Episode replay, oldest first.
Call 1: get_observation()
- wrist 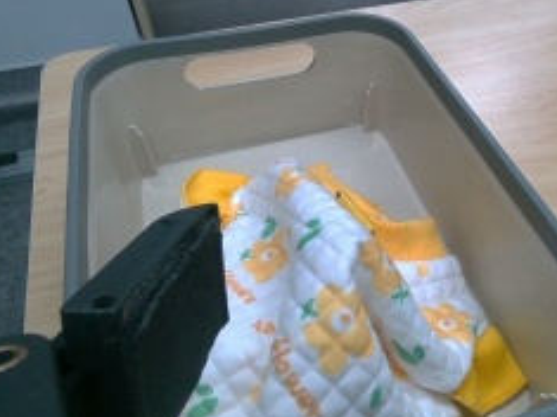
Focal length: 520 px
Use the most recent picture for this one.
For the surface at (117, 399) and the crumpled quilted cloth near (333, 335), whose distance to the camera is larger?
the crumpled quilted cloth near (333, 335)
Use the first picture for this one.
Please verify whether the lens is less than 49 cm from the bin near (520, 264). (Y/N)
Y
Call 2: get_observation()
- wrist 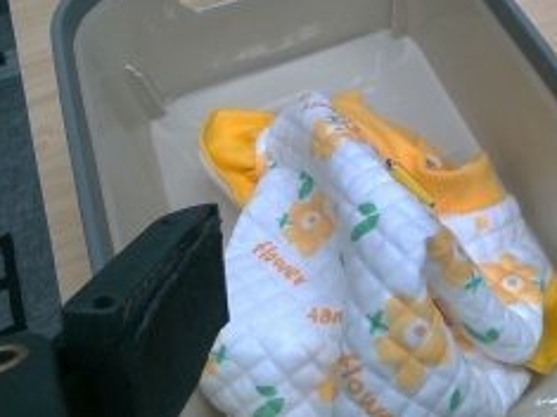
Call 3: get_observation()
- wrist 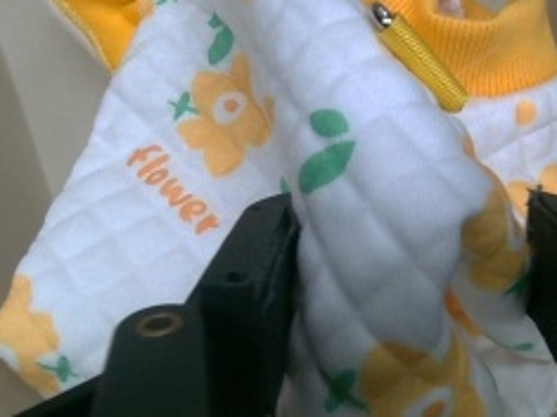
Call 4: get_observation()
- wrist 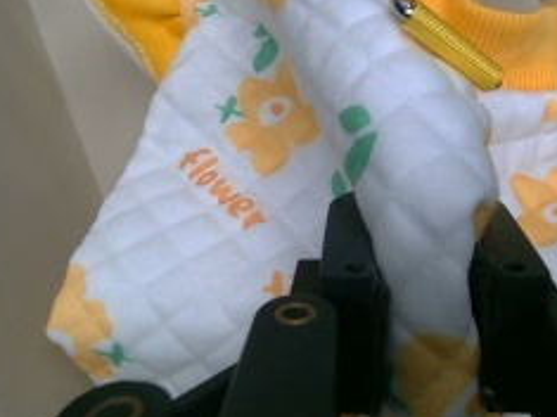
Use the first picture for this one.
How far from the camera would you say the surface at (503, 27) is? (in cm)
about 47.6 cm
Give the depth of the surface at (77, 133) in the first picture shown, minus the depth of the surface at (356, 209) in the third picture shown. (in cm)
19.1 cm
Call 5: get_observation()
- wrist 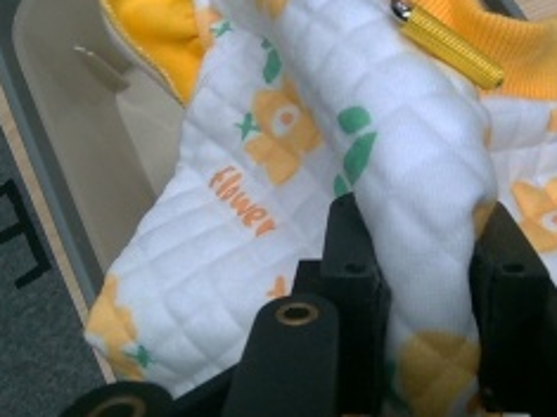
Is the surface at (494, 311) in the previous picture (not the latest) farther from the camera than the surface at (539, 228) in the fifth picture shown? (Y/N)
N
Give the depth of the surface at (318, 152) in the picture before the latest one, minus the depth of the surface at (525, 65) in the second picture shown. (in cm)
-8.8 cm
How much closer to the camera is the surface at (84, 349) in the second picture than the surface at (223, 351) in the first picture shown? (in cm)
14.3 cm
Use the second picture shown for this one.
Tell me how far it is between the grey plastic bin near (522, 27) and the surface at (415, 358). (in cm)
about 14.8 cm
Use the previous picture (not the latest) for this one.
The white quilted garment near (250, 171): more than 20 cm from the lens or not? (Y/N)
N
